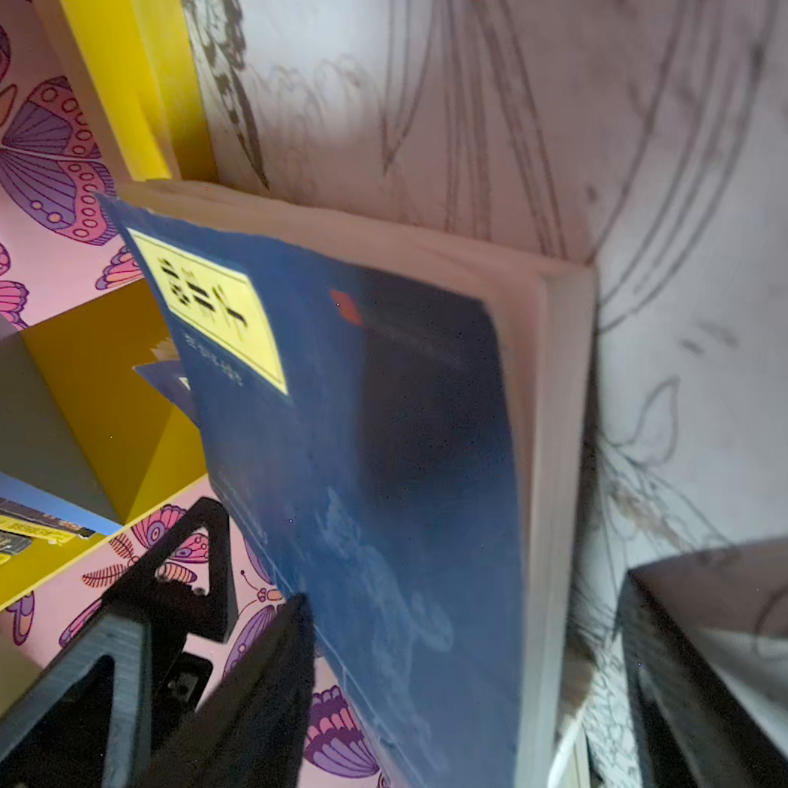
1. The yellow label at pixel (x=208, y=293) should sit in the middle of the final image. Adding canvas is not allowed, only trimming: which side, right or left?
right
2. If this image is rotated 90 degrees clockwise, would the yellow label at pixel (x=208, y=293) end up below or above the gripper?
above
